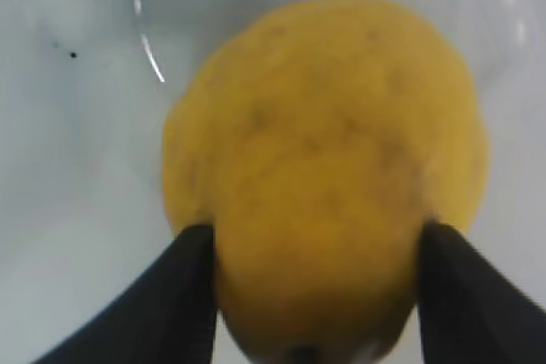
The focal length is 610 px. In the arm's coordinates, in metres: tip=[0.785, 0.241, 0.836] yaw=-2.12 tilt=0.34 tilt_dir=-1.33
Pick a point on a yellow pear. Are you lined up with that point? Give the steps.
Yellow pear: pixel (326, 192)
Where the gripper would land: (319, 270)
Gap right in the picture ≈ -0.003 m
Gap up in the picture ≈ 0.020 m
Picture right, in the arm's axes = (cos(yaw), sin(yaw)) = (cos(-2.12), sin(-2.12)) = (-0.522, -0.853)
Picture up, in the arm's axes = (-sin(yaw), cos(yaw)) = (0.853, -0.522)
Move = gap right × picture right + gap up × picture up = -0.003 × (-0.522, -0.853) + 0.020 × (0.853, -0.522) = (0.019, -0.008) m
New position = tip + move = (0.785, 0.241) + (0.019, -0.008) = (0.804, 0.233) m
Length of the move = √(0.019² + (-0.008)²) = 0.021 m
Lined up (within 0.02 m)? 0.021 ≥ 0.02, so no
